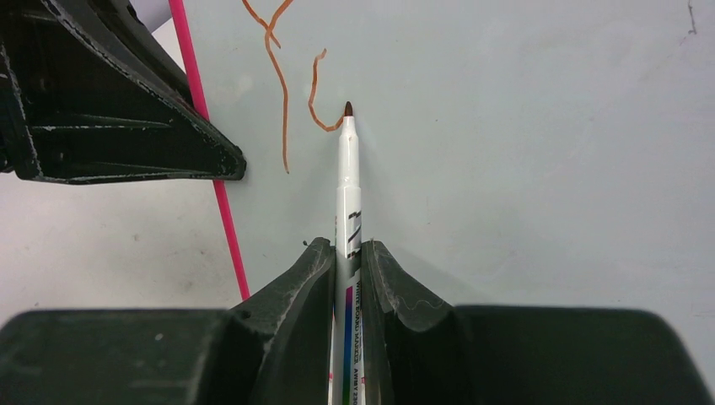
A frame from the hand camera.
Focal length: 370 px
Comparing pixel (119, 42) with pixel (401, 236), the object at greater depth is pixel (401, 236).
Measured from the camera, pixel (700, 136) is 0.14 meters away.
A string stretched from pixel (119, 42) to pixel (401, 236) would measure 0.15 meters.
